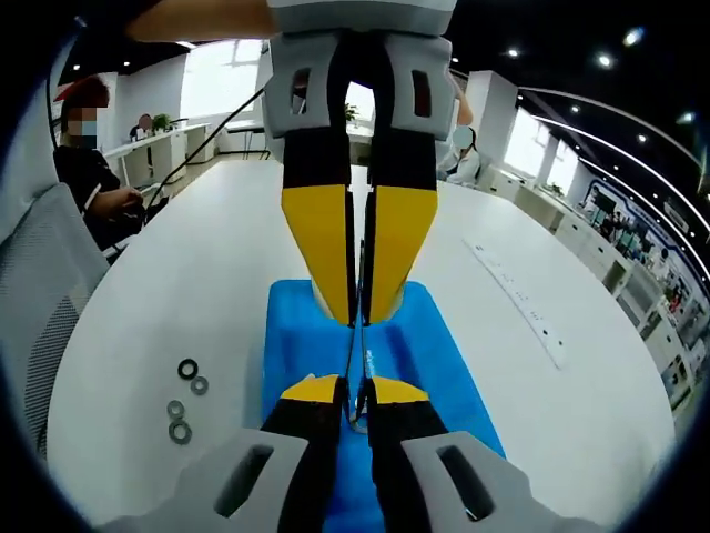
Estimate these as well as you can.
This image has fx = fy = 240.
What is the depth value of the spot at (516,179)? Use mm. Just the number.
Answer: 2391
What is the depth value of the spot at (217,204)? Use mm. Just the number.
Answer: 355
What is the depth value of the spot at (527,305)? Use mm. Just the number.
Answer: 276
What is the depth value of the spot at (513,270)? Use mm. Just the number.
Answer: 352
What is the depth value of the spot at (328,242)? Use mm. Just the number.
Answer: 71
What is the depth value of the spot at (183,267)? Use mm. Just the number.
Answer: 221
